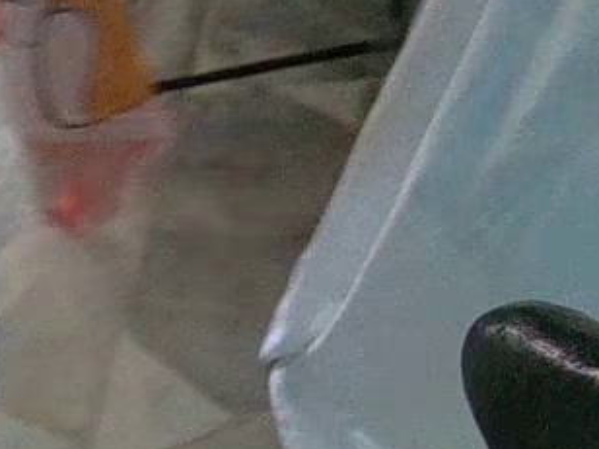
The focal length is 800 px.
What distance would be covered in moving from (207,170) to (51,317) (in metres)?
0.281

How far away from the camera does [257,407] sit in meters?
0.812

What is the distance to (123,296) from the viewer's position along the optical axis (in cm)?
88.4

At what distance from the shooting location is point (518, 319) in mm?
96

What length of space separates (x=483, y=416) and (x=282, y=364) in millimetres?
698

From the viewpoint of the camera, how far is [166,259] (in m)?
0.918

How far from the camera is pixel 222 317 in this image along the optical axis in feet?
2.868

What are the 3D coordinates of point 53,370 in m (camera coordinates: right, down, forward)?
(-0.264, 0.157, 0.820)

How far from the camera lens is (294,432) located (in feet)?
2.486

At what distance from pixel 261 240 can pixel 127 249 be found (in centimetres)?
15.9

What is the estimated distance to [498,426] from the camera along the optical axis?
0.320ft

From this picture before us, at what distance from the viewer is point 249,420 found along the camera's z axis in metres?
0.803

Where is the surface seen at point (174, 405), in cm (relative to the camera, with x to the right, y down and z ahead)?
(-13.0, 18.9, 80.7)

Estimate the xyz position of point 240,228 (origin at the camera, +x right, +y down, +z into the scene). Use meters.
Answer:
(-0.072, 0.005, 0.953)

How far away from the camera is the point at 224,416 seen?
2.636 feet
